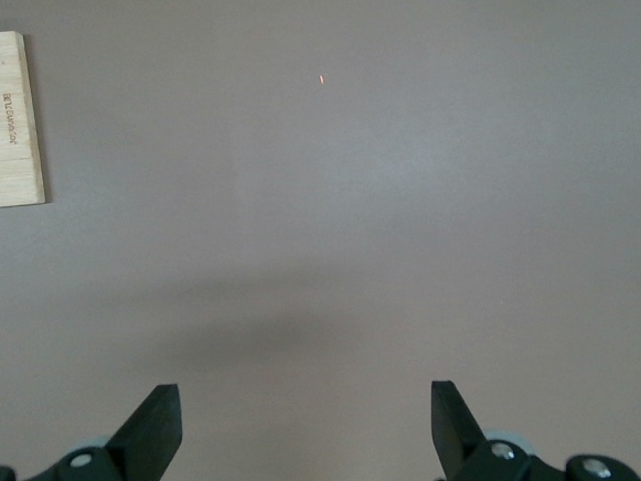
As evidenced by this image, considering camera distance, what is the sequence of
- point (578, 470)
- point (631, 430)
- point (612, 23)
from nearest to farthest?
point (578, 470) < point (612, 23) < point (631, 430)

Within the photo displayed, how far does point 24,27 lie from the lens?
61.7cm

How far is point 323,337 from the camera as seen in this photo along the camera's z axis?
631 millimetres

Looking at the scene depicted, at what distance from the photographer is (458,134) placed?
0.601 meters

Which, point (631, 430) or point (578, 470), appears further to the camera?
point (631, 430)

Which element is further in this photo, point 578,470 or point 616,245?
point 616,245

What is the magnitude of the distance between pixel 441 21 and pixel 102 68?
490 millimetres

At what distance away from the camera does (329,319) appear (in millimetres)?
629

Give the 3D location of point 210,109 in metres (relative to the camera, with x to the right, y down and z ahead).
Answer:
(-0.158, -0.188, 0.614)

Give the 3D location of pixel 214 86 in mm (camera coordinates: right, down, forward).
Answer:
(-151, -221, 611)

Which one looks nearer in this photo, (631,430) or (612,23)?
(612,23)

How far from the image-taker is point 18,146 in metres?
0.615

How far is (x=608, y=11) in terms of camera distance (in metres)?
0.580

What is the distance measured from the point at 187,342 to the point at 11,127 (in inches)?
15.55

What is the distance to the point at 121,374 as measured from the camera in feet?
2.126

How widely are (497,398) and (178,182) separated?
56.7cm

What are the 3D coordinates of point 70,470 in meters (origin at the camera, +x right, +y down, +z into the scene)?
(-0.059, 0.054, 0.103)

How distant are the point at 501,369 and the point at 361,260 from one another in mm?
263

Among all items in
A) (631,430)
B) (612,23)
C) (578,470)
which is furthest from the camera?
(631,430)

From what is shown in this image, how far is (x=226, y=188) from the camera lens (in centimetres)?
62.1

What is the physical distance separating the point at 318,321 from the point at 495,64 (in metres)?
0.449

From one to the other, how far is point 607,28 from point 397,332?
527 mm

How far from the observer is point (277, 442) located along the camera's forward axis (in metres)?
0.646
